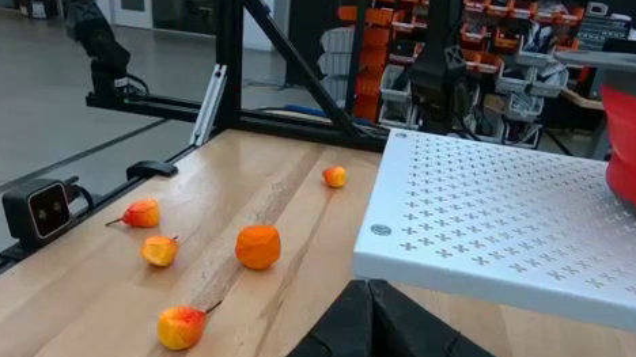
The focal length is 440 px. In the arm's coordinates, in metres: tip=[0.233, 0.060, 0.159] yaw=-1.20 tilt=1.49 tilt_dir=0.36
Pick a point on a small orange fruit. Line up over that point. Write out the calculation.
Small orange fruit: at (258, 242)
Spot straight below the gripper: below the image
Error right in the image ≈ -0.058 m
Error up in the image ≈ 0.257 m
Image right, in the arm's axes = (cos(yaw), sin(yaw)) = (cos(-1.20), sin(-1.20)) = (0.362, -0.932)
Image up, in the arm's axes = (-sin(yaw), cos(yaw)) = (0.932, 0.362)
Move = error right * image right + error up * image up = -0.058 * (0.362, -0.932) + 0.257 * (0.932, 0.362) = (0.219, 0.147) m
New position = tip + move = (0.233, 0.060) + (0.219, 0.147) = (0.452, 0.207) m
Distance to move = sqrt(0.219^2 + 0.147^2) = 0.264 m
Lined up to begin with (within 0.02 m)? 0.264 >= 0.02, so no
